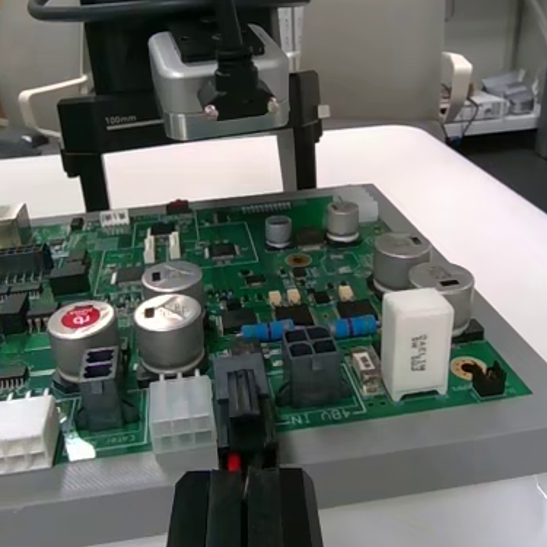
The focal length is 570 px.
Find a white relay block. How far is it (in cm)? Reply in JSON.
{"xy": [413, 337], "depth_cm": 13.2}
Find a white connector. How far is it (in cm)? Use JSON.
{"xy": [181, 423], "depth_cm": 12.5}
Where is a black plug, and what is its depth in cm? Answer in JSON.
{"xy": [242, 398], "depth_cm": 12.4}
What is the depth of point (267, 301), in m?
0.181
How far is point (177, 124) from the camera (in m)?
0.174
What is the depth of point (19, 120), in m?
1.759
